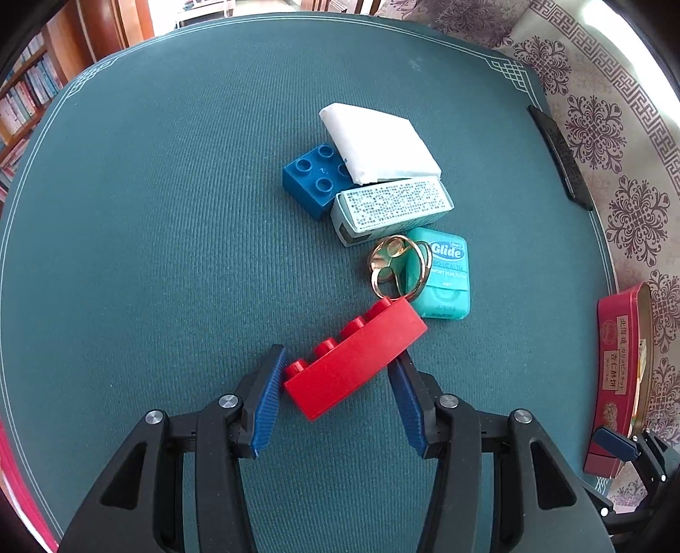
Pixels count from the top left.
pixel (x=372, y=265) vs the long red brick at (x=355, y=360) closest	The long red brick at (x=355, y=360).
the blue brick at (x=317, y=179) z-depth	126 millimetres.
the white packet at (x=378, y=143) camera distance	126 millimetres.
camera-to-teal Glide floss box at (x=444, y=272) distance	132 millimetres.
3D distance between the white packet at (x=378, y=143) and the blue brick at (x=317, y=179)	40 millimetres.
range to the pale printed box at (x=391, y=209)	124 millimetres.
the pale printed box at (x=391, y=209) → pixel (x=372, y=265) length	30 millimetres.
